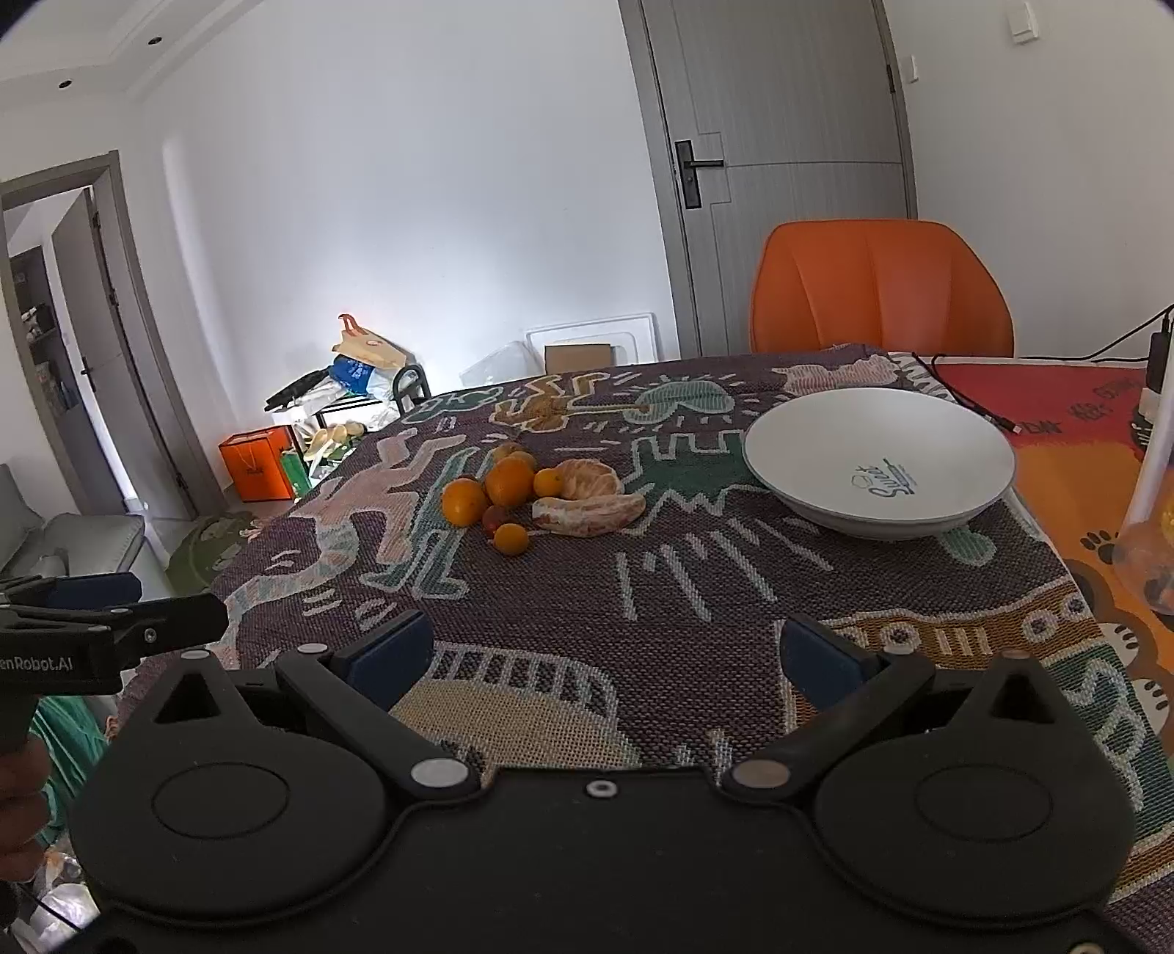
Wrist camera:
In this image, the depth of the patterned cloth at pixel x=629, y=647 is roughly 295 mm.
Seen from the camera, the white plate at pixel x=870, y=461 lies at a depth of 405 mm.
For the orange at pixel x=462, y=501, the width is 39 mm.
